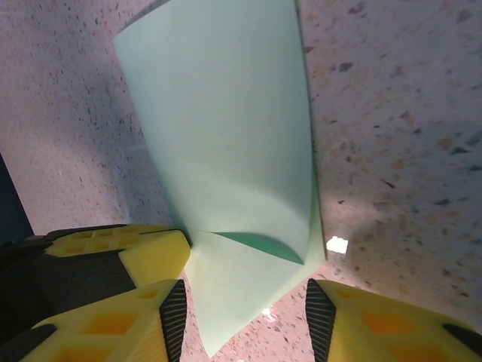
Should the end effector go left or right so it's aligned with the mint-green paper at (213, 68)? left
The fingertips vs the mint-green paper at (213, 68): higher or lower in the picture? lower
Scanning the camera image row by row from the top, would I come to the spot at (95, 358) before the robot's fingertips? no
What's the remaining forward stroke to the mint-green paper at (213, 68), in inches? 1.8
